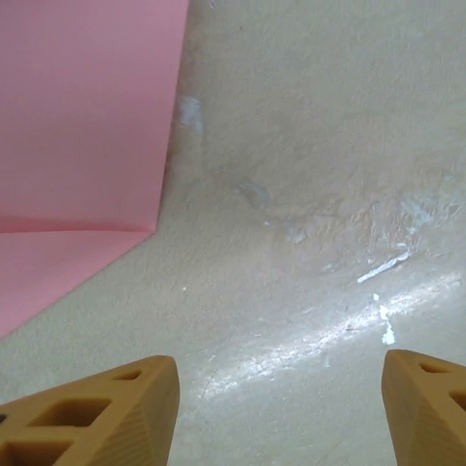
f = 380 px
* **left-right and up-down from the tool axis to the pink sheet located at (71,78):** 7.8 cm left, 6.2 cm up.
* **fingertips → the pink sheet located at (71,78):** 12.8 cm.
